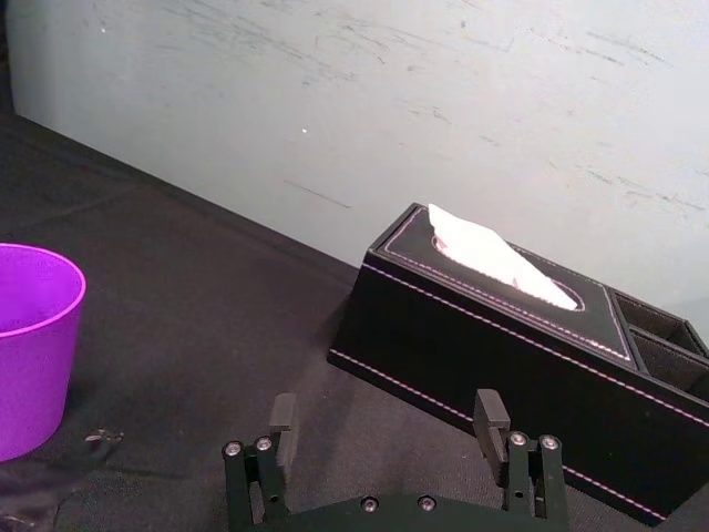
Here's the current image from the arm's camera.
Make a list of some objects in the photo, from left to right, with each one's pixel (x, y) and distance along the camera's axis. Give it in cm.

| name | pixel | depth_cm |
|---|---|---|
| purple plastic cup | [42, 292] | 20.5 |
| white tissue | [478, 247] | 29.9 |
| black leather tissue box | [622, 380] | 24.3 |

